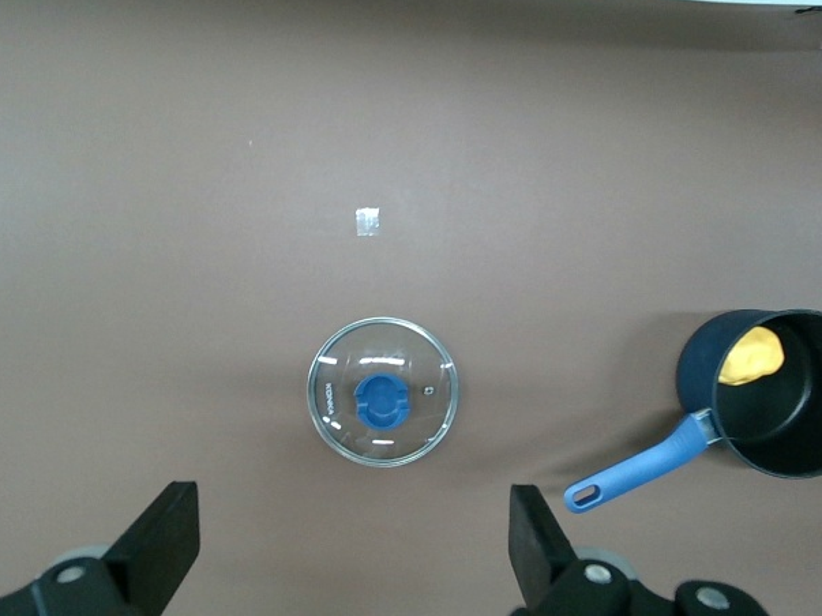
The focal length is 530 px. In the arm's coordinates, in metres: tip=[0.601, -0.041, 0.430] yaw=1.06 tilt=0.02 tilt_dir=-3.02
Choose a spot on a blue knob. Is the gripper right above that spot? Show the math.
Blue knob: at (381, 394)
Where the gripper would land: (386, 322)
Error right in the picture ≈ -0.008 m
Error up in the picture ≈ -0.074 m
Picture right, in the arm's axes = (cos(yaw), sin(yaw)) = (cos(1.06), sin(1.06)) = (0.489, 0.872)
Picture up, in the arm's axes = (-sin(yaw), cos(yaw)) = (-0.872, 0.489)
Move = error right * picture right + error up * picture up = -0.008 * (0.489, 0.872) + (-0.074) * (-0.872, 0.489) = (0.061, -0.043) m
New position = tip + move = (0.601, -0.041) + (0.061, -0.043) = (0.662, -0.084) m
Distance to move = sqrt(0.061^2 + (-0.043)^2) = 0.075 m
Lined up (within 0.02 m)? 0.075 >= 0.02, so no
